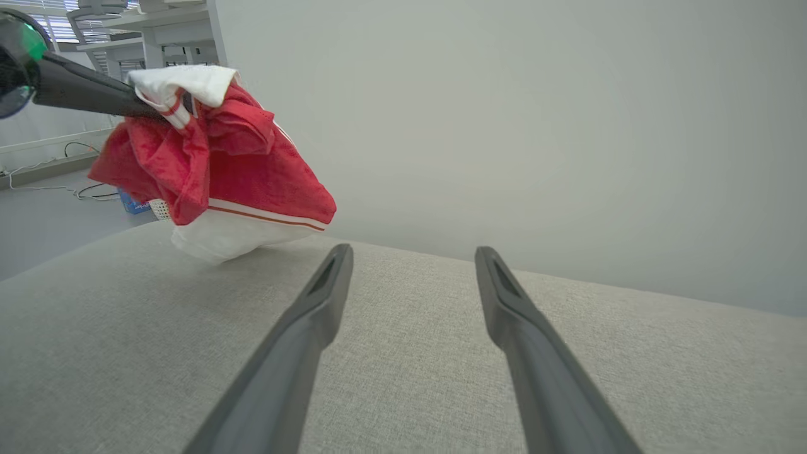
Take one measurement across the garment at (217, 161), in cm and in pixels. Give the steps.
Real size ≈ 11.2 cm
Edges: (171, 220), (261, 107)
Size in the image = √((261 − 171)² + (220 − 107)²) = 144 px
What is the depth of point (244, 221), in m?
0.312
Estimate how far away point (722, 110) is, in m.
0.393
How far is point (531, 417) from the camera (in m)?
0.062
